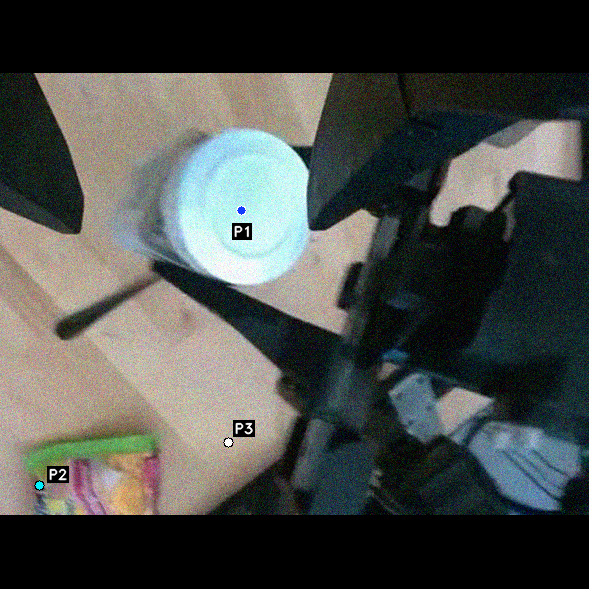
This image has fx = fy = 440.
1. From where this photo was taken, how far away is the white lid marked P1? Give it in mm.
About 124 mm.
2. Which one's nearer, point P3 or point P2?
Point P2.
